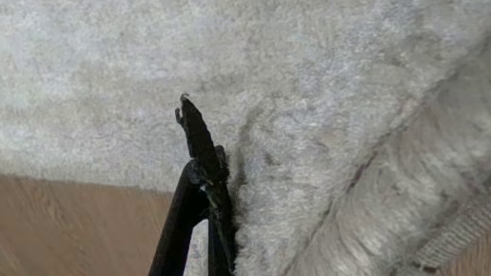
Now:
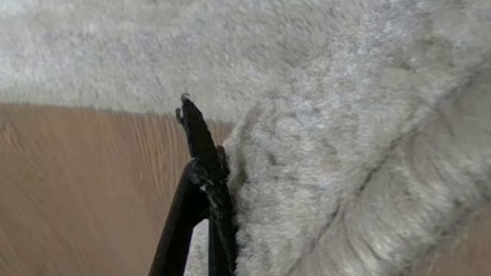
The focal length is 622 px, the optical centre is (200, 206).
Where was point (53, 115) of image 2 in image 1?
[98, 193]
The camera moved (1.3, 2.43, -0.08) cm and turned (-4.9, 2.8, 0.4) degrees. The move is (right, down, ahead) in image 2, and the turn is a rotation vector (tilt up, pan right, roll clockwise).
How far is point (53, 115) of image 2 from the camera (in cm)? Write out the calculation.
Same point in image 1: (98, 193)
Lens distortion: small
With the camera's turn undone = (98, 193) rotated by (4.9, -2.8, -0.4) degrees = (66, 140)
Shift in y = 140 - 115 = 25 px
Pixels from centre = 140 - 206 = -66 px
Depth = (focal length · move down - pixels from centre · move ahead) / shift = (622 · 2.43 - (-66) · (-0.08)) / 25 = (1511.46 - 5.28) / 25 = 1506.18 / 25 = 60.2 cm
